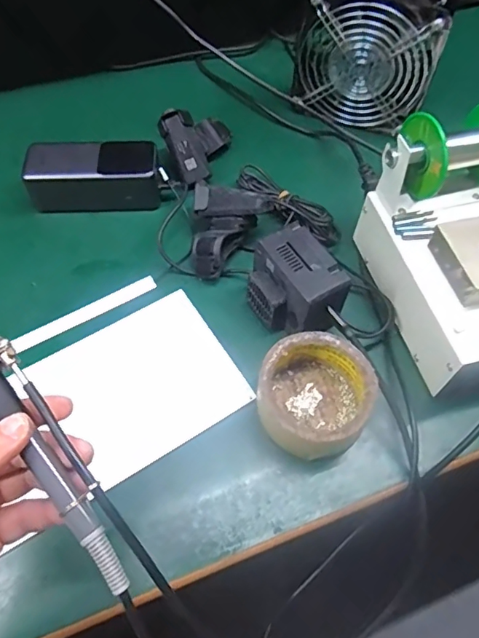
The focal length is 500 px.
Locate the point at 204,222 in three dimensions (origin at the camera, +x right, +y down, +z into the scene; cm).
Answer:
(-3.5, -9.6, 48.9)

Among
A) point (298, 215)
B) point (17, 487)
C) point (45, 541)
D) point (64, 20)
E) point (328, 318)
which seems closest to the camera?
point (17, 487)

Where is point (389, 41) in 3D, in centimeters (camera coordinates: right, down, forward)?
(15.8, -29.0, 50.9)

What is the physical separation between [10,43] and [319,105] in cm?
96.5

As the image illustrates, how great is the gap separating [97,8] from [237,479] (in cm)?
129.0

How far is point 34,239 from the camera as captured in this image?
1.657ft

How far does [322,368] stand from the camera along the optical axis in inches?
16.82

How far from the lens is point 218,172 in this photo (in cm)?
63.6

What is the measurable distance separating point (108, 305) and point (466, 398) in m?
0.322

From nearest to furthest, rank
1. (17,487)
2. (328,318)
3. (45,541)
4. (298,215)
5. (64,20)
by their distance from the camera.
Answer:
(17,487) → (45,541) → (328,318) → (298,215) → (64,20)

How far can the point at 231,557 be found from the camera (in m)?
0.361

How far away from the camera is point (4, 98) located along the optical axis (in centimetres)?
58.5

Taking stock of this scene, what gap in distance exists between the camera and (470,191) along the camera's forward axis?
1.474 feet

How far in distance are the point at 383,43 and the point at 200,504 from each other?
0.484 metres

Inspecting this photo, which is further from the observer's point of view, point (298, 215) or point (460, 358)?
point (298, 215)

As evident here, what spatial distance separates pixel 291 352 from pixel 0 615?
10.80 inches

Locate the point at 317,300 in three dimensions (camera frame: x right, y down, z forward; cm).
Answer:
(6.2, -1.5, 39.1)

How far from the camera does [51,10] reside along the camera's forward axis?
3.846 ft

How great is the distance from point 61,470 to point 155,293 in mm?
228

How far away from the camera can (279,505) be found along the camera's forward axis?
1.240 feet

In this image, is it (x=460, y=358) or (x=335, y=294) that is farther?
(x=335, y=294)

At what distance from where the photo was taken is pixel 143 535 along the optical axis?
362mm

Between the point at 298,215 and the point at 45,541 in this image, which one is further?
the point at 298,215
